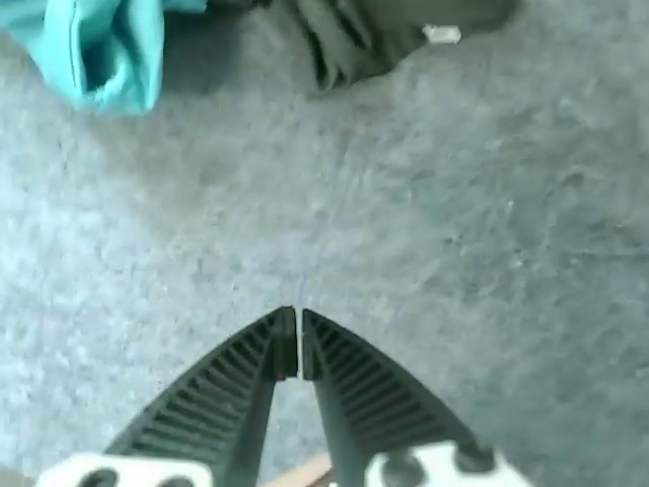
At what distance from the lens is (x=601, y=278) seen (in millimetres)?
235

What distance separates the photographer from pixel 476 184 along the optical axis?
0.767ft

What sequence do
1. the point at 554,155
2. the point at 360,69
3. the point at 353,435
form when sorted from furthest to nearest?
the point at 554,155 → the point at 360,69 → the point at 353,435

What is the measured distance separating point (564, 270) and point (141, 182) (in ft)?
0.736

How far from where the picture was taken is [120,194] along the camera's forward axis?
0.244 m

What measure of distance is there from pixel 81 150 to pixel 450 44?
198 millimetres

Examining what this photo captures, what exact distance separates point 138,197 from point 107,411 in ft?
0.394

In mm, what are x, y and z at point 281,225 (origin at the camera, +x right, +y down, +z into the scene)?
(-22, -10, 240)

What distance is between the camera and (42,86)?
24.1 cm

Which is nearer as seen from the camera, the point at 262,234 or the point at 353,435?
the point at 353,435

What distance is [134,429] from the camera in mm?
85

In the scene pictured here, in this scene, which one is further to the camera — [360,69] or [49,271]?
[49,271]

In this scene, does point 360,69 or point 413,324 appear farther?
point 413,324

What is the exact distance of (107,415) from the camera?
0.255 m

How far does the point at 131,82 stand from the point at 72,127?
81 millimetres

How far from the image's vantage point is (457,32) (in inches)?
8.82

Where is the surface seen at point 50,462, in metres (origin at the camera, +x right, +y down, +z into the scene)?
(-0.155, 0.123, 0.259)

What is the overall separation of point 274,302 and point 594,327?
16.7cm

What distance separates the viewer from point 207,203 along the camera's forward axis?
24.2 centimetres

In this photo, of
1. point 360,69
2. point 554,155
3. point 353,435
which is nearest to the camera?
point 353,435

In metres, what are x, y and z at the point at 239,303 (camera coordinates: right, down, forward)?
(-0.045, 0.032, 0.246)

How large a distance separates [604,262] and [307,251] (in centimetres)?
15.2

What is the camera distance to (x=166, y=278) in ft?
0.810
